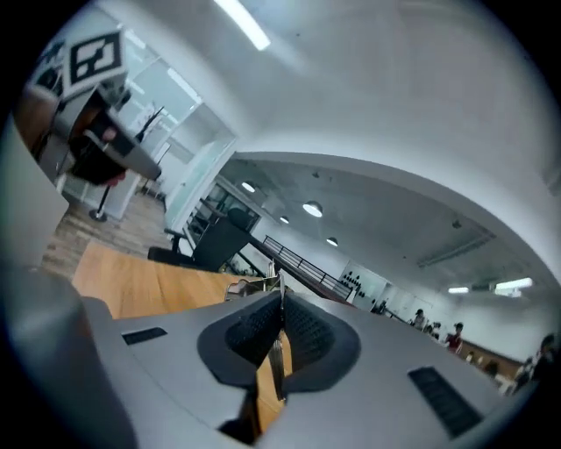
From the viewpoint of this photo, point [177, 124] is 188.9 cm away.
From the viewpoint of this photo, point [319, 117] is 215.7 cm away.
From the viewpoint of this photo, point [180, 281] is 42.7 cm away.
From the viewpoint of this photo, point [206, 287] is 50.8 cm away.
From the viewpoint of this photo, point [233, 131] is 267.1 cm away.
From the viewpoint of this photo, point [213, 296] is 47.8 cm away.
